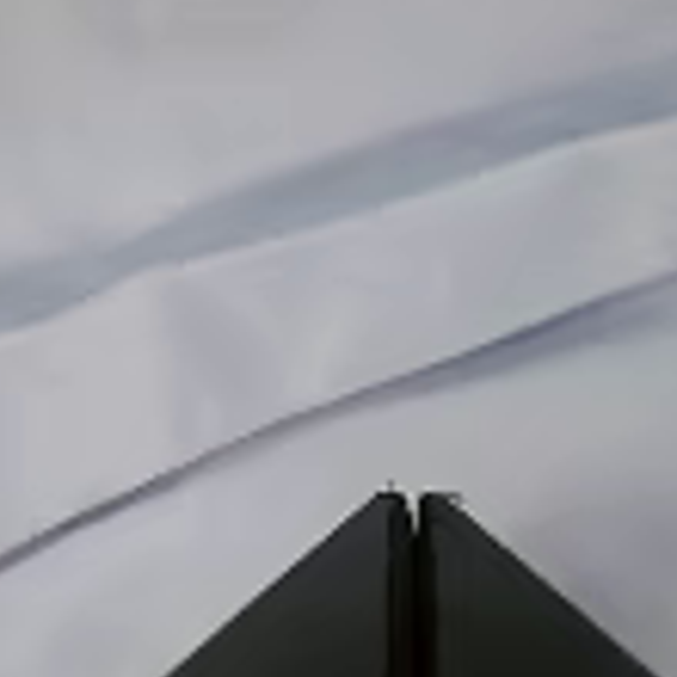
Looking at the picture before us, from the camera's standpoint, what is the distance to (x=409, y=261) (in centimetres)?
25.8

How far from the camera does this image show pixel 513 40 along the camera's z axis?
265 mm

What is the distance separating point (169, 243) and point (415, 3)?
0.061 meters

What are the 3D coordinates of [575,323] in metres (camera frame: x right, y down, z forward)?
(0.045, -0.003, 0.276)

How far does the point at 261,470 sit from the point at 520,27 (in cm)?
9.2

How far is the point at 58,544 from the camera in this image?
0.232m

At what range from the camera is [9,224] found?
225 millimetres

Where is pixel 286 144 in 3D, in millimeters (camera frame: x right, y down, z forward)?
(-9, -32, 246)

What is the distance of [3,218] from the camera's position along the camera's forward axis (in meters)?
0.225

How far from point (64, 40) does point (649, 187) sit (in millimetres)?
116

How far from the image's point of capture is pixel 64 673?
235mm

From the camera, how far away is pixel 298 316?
0.819 feet

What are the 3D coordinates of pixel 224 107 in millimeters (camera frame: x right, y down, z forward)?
(-18, -37, 240)

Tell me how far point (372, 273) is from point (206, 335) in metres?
0.032

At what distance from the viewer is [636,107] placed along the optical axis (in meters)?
0.280

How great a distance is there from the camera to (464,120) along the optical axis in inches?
10.31

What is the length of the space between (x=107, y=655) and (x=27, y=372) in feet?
0.156

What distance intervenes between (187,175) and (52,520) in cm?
5.8
